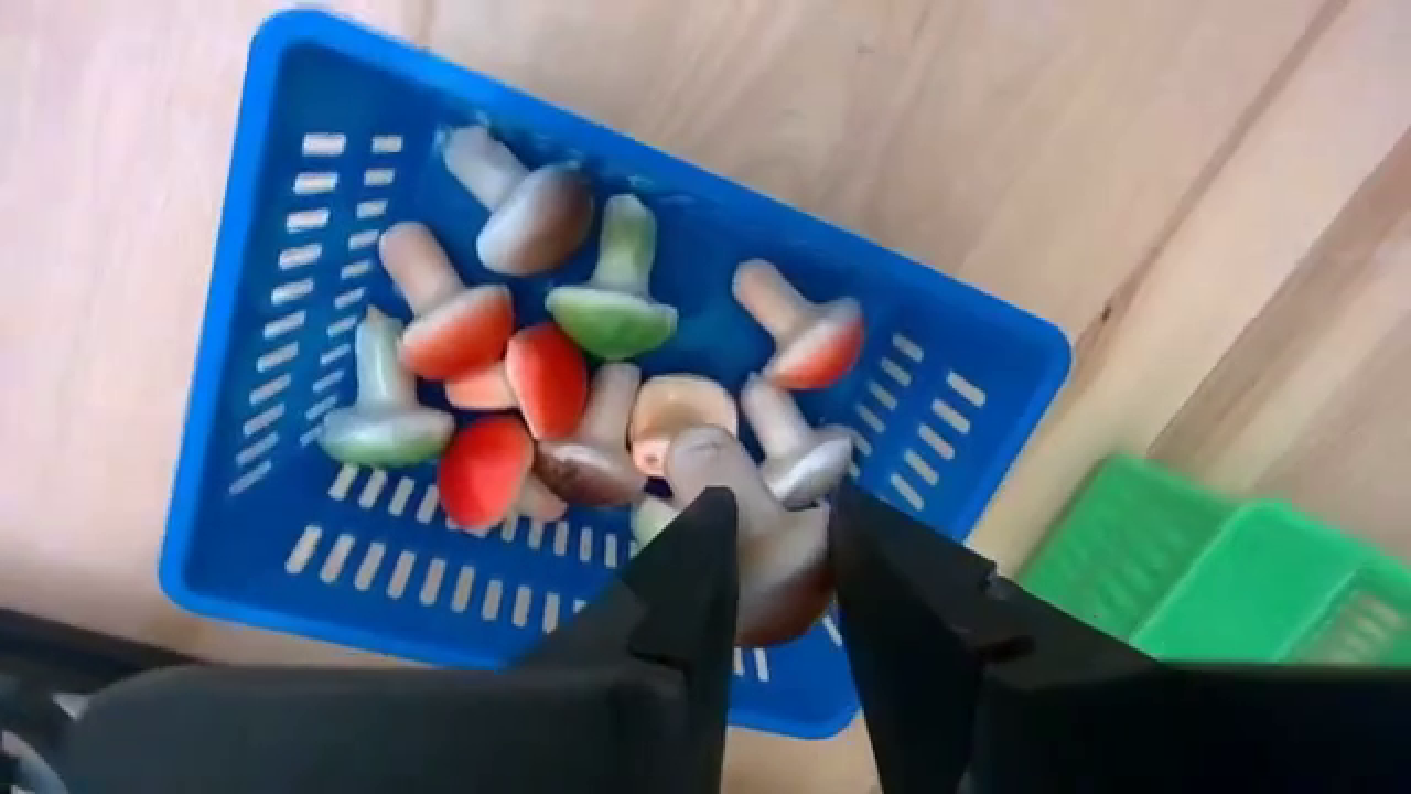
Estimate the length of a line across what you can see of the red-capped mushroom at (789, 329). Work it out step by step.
True size ≈ 2.0 cm
Edges: (769, 378), (803, 299)
Size in the image = √((803 − 769)² + (378 − 299)²) = 86 px
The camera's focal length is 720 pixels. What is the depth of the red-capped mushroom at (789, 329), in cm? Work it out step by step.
Depth = focal length × true size / size in the image = 720 × 2.0 / 86 = 16.7 cm
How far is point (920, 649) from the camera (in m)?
0.069
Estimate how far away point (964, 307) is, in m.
0.134
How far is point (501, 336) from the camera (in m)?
0.160
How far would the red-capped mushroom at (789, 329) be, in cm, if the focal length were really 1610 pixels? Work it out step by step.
Depth = focal length × true size / size in the image = 1610 × 2.0 / 86 = 37.4 cm
